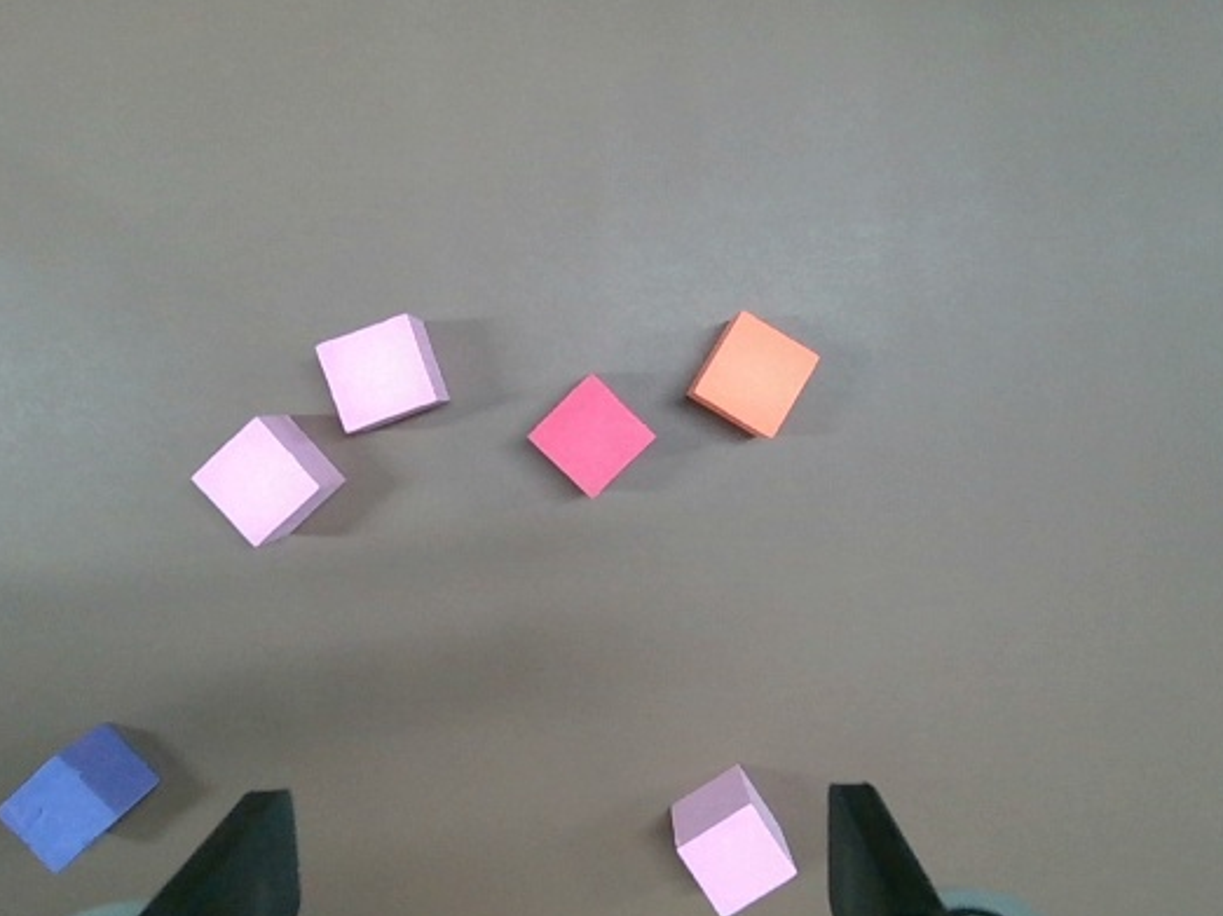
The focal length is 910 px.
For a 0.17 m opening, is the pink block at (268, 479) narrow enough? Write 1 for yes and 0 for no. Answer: 1
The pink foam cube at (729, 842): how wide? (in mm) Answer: The pink foam cube at (729, 842): about 65 mm.
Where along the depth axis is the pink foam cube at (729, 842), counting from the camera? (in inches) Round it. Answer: Its depth is about 24 in.
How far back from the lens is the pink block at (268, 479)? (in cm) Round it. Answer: About 58 cm.
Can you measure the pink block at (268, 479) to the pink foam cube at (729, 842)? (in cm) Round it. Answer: The distance is about 39 cm.
